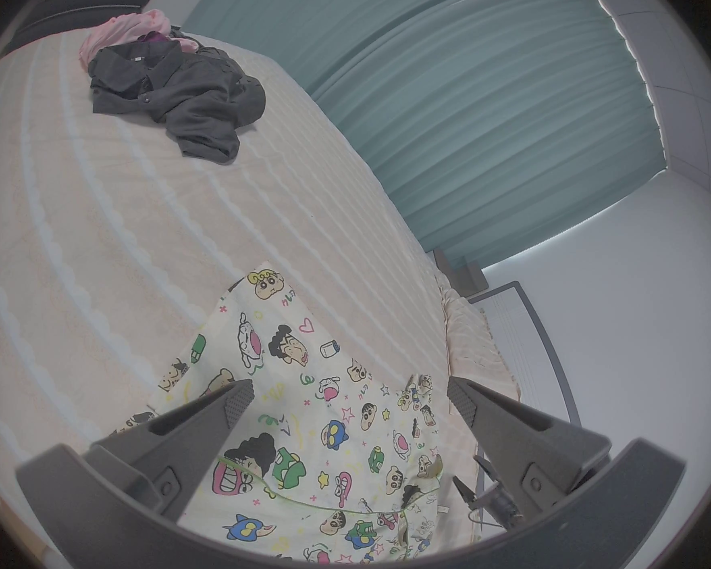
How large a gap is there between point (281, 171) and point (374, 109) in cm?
109.1

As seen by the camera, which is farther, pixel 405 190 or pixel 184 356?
pixel 405 190

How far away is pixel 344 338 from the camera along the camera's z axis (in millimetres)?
349

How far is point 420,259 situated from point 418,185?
1.957 feet

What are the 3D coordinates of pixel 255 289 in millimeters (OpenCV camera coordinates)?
(-126, 7, 247)

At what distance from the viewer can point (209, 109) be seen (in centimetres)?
22.2

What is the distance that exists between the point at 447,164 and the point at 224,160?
132.5 cm

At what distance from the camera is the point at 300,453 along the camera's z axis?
0.196 meters

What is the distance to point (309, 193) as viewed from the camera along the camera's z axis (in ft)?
1.484

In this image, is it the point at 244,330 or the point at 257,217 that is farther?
the point at 257,217

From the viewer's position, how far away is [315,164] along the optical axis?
0.545m

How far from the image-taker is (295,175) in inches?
17.20

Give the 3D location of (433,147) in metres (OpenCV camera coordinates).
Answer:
(0.494, -0.856, 1.115)

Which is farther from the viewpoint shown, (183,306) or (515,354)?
(515,354)

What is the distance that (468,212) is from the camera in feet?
4.346

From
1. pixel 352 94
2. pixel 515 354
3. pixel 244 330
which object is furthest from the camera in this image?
pixel 352 94

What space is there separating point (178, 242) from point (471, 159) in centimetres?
150.6

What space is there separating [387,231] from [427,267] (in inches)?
16.25

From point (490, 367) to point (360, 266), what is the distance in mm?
750

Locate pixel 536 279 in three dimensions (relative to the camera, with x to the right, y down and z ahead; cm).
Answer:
(120.4, -2.8, 112.4)

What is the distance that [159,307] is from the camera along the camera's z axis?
154 millimetres

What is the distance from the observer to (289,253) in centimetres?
32.9

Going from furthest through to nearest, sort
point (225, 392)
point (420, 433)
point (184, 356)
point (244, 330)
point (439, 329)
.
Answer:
point (439, 329) → point (420, 433) → point (244, 330) → point (184, 356) → point (225, 392)
